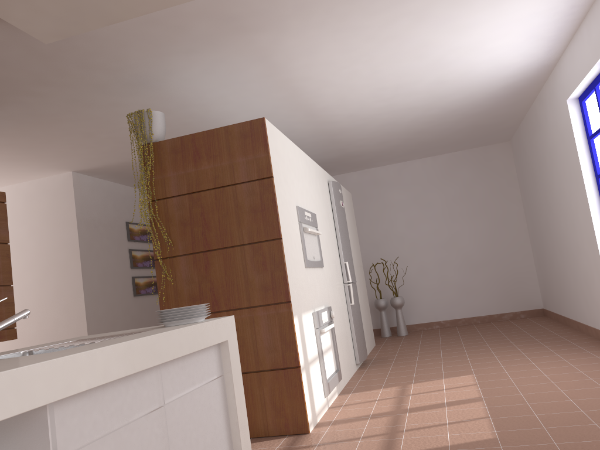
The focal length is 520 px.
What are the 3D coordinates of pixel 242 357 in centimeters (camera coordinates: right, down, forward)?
(-36, 84, 328)

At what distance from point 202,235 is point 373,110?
253 centimetres

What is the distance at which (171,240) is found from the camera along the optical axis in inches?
137

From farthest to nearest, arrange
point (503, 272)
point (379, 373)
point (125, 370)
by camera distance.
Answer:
point (503, 272) → point (379, 373) → point (125, 370)

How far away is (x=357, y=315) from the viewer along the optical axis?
17.3ft

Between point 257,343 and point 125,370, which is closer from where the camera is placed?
point 125,370

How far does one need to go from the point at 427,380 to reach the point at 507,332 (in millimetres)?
2419

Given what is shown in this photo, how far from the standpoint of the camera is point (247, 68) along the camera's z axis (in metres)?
3.77

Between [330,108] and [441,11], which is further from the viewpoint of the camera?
[330,108]

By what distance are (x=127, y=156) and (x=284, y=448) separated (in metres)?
3.68

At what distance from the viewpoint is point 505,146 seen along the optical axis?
7.47m

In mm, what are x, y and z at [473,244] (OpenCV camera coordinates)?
(2499, 274, 7475)

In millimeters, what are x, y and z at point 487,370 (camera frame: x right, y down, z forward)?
(1508, 1173, 4187)

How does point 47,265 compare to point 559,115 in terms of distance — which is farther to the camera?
point 47,265

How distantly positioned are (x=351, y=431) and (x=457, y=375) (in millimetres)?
1468

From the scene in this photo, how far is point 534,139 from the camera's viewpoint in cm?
599

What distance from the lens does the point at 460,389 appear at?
368 cm

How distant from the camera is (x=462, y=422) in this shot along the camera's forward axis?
2.93 metres

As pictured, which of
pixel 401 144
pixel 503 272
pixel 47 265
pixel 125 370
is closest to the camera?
pixel 125 370

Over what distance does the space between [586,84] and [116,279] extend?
523 centimetres

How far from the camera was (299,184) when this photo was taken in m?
4.02

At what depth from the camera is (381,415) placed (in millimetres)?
3310

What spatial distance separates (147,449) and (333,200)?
384cm
